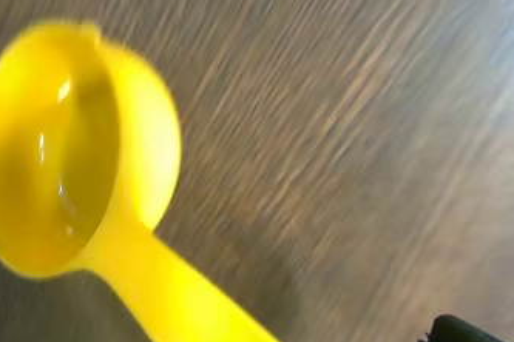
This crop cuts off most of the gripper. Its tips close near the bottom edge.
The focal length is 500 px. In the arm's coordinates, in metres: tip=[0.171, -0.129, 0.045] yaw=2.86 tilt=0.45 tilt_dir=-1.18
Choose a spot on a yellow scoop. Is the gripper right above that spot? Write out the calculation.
Yellow scoop: pixel (74, 147)
Where the gripper would land: (244, 255)
Error right in the image: about -0.055 m
Error up in the image: about 0.032 m
Image right, in the arm's axes = (cos(yaw), sin(yaw)) = (cos(2.86), sin(2.86)) = (-0.961, 0.278)
Image up, in the arm's axes = (-sin(yaw), cos(yaw)) = (-0.278, -0.961)
Move = error right * image right + error up * image up = -0.055 * (-0.961, 0.278) + 0.032 * (-0.278, -0.961) = (0.044, -0.046) m
Goal = tip + move = (0.171, -0.129) + (0.044, -0.046) = (0.215, -0.175) m
Length of the move = sqrt(0.044^2 + (-0.046)^2) = 0.064 m
Lined up (within 0.02 m)? 0.064 >= 0.02, so no
